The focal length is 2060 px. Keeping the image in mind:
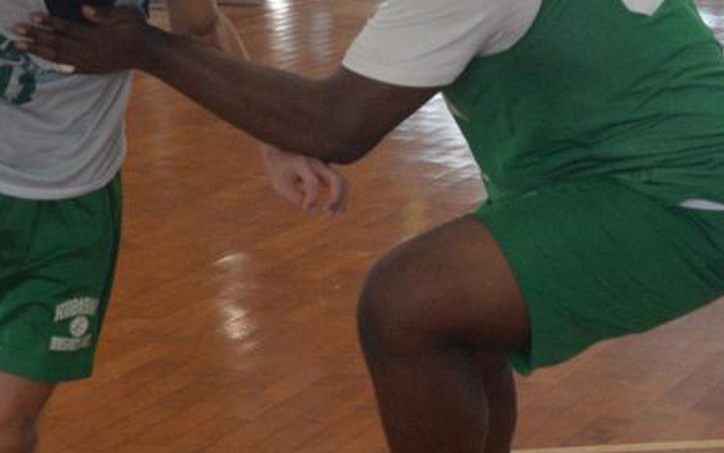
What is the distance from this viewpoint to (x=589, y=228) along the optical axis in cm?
317

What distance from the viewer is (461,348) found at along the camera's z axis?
3.19 m

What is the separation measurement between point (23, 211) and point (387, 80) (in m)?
0.66

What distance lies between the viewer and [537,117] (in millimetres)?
3208

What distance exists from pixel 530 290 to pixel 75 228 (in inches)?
30.1

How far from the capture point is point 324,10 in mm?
10764

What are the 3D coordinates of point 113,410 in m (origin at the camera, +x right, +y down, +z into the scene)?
(-0.54, 0.40, 4.49)

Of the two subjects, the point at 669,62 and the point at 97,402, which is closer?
the point at 669,62

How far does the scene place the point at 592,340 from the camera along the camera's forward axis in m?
3.25

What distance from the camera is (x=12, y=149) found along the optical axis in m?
3.30

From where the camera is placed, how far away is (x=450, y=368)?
3.17 meters

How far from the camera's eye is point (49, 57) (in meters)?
3.19

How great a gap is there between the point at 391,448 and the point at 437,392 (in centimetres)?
16

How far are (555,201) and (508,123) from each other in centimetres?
15

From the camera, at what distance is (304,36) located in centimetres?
985

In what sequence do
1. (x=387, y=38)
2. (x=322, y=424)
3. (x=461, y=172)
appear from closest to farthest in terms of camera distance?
1. (x=387, y=38)
2. (x=322, y=424)
3. (x=461, y=172)

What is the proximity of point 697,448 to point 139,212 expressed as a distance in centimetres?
243

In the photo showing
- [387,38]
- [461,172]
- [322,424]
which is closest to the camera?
[387,38]

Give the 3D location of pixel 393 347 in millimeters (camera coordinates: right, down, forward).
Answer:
(48, 183, 3151)

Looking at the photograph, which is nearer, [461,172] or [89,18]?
[89,18]

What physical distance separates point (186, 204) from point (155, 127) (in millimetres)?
1218

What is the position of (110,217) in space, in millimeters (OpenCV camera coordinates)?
(-424, -15, 3461)

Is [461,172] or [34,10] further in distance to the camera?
[461,172]
